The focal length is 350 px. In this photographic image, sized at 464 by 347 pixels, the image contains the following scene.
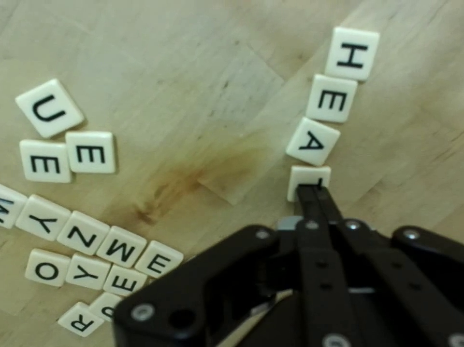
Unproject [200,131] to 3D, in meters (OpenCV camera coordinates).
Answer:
(-0.014, -0.018, 0.156)

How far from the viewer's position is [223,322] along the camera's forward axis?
0.340ft

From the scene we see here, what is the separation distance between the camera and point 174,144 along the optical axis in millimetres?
159

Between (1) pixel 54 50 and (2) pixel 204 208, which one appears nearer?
(1) pixel 54 50

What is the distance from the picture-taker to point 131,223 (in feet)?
0.578

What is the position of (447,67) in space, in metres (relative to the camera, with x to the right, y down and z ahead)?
(0.092, -0.045, 0.149)

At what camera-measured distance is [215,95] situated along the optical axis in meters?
0.149

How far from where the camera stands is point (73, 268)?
0.599 feet

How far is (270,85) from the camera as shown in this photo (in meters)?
0.149

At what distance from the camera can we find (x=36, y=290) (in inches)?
7.59

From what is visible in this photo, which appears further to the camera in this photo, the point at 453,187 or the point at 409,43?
the point at 453,187

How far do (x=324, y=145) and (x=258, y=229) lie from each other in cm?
6.1

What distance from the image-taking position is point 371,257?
0.099m

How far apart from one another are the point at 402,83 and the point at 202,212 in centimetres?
10.9

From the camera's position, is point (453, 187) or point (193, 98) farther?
point (453, 187)

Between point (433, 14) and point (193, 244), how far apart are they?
0.491 feet

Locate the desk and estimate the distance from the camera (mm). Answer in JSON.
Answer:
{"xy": [205, 73], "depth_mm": 145}

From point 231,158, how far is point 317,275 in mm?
82
